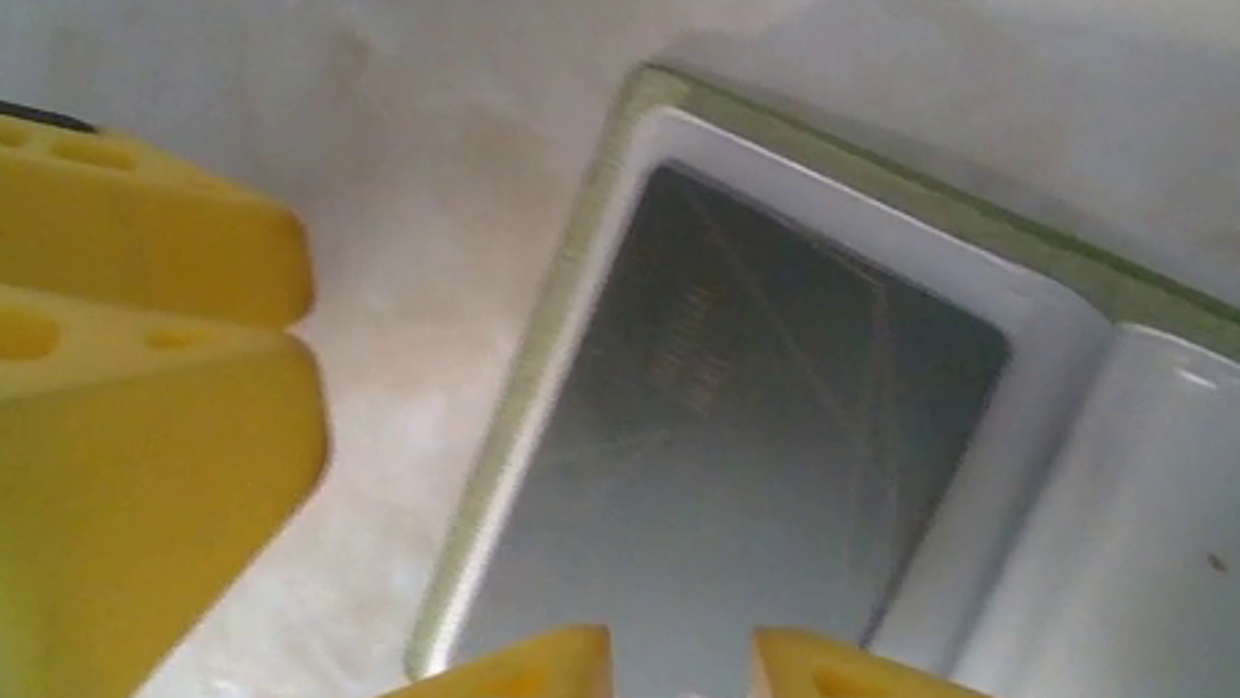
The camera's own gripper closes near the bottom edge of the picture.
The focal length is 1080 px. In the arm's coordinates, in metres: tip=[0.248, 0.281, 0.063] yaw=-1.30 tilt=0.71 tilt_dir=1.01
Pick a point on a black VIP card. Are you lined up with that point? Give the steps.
Black VIP card: pixel (769, 407)
Spot straight below the gripper: (863, 579)
Gap right in the picture ≈ -0.012 m
Gap up in the picture ≈ 0.020 m
Picture right, in the arm's axes = (cos(yaw), sin(yaw)) = (cos(-1.30), sin(-1.30)) = (0.267, -0.964)
Picture up, in the arm's axes = (-sin(yaw), cos(yaw)) = (0.964, 0.267)
Move = gap right · picture right + gap up · picture up = -0.012 · (0.267, -0.964) + 0.020 · (0.964, 0.267) = (0.016, 0.017) m
Goal = tip + move = (0.248, 0.281) + (0.016, 0.017) = (0.264, 0.298) m
Distance to move = √(0.016² + 0.017²) = 0.023 m
Lined up (within 0.02 m)? 0.023 ≥ 0.02, so no
